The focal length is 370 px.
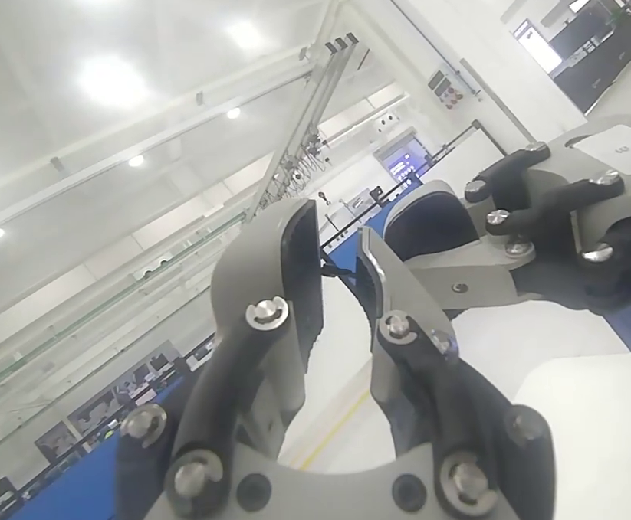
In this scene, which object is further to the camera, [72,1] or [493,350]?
[72,1]

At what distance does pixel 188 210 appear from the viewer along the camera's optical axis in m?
6.013

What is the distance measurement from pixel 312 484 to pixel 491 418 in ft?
0.120

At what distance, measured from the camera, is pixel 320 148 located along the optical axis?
6081 mm

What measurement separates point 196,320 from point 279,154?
112.92 inches

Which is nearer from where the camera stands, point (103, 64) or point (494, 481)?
point (494, 481)

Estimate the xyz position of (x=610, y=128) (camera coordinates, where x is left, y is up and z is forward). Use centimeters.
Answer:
(-12.0, 5.3, 13.5)

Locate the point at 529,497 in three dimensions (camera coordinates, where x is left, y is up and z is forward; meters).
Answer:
(-0.037, -0.041, 0.061)

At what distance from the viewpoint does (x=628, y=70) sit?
462.7 cm

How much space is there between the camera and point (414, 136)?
553.1 centimetres

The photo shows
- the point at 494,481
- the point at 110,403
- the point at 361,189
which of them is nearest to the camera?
the point at 494,481

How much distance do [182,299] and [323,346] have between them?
328.7 centimetres

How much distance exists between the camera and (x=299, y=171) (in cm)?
622.8

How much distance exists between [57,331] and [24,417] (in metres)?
1.088

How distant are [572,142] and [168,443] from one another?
0.175 meters

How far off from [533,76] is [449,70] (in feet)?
3.344

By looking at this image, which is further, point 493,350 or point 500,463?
point 493,350

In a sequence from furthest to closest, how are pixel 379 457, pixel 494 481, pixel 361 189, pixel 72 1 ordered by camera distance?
1. pixel 361 189
2. pixel 72 1
3. pixel 379 457
4. pixel 494 481

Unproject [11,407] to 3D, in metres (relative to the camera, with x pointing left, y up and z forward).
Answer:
(3.765, -1.837, 4.631)

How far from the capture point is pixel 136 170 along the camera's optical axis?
5026 mm

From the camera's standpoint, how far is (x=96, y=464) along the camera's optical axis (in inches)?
102.84

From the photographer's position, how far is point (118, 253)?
219.38 inches

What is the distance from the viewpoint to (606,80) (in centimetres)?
474.4
